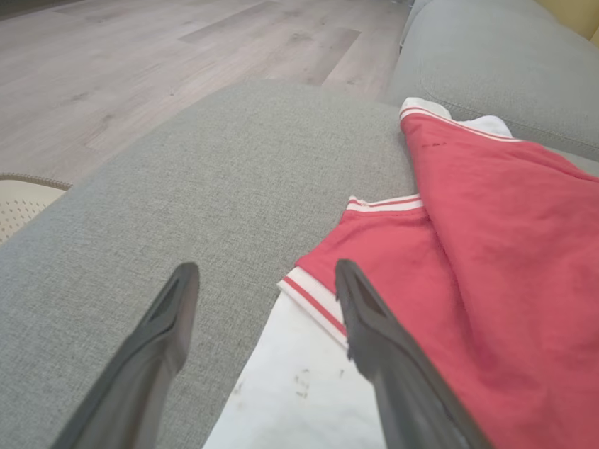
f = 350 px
farther-by the point at x=174, y=20 vs the point at x=276, y=183: 152.8 cm
distance camera to the point at x=584, y=355: 19.0 cm
the point at x=241, y=385 z distance from camera: 15.5 cm
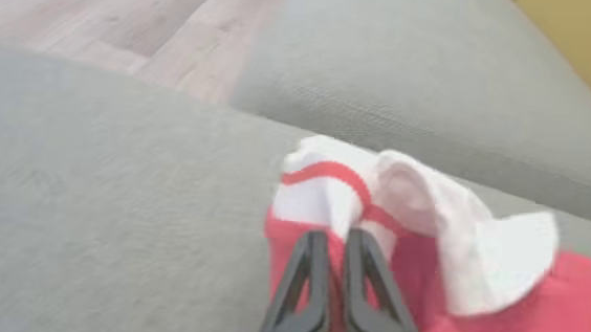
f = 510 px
distance camera to the point at x=179, y=326: 21.5 cm
the point at x=234, y=255 z distance from camera: 25.7 cm
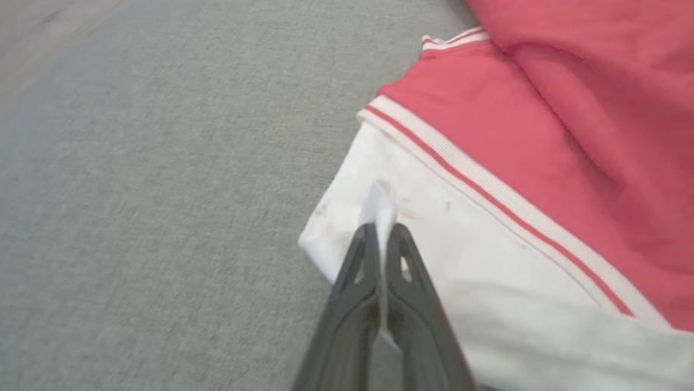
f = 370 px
distance camera to the point at x=257, y=337: 13.1 cm
the point at x=128, y=106 z distance from camera: 20.6 cm
